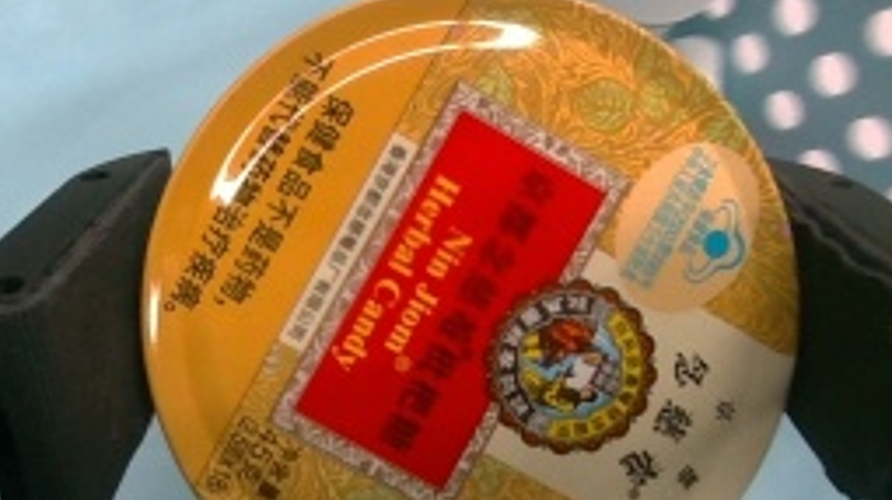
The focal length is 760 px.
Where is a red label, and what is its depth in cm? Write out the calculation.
Position in the image: (501, 211)
Endpoints: (368, 448), (533, 151)
Size in pixels = sqrt((533 - 368)**2 + (448 - 151)**2) = 340 px
Physical size ~ 3.2 cm
Distance from the camera = focal length * physical size / size in pixels = 760 * 3.2 / 340 = 7.2 cm
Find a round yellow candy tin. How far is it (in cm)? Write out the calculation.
Position in the image: (470, 277)
Endpoints: (145, 311), (795, 311)
Size in pixels = 795 - 145 = 650 px
Physical size ~ 6.3 cm
Distance from the camera = focal length * physical size / size in pixels = 760 * 6.3 / 650 = 7.4 cm
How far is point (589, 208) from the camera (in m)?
0.073
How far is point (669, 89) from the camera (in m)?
0.074
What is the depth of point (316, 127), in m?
0.073
